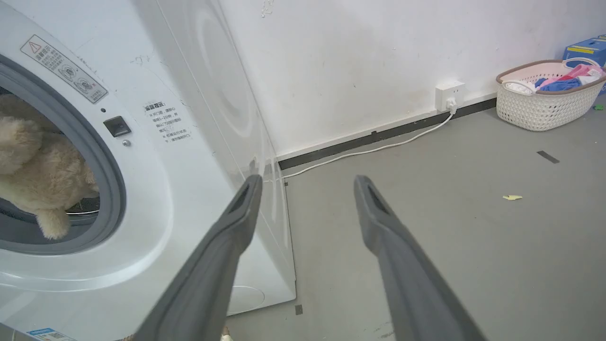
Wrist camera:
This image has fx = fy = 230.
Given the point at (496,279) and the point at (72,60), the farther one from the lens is the point at (496,279).
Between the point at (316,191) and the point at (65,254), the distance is 63 centimeters.
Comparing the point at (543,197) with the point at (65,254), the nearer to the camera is the point at (65,254).
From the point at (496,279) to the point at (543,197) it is 29 centimeters.
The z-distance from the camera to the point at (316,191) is 81 centimeters.
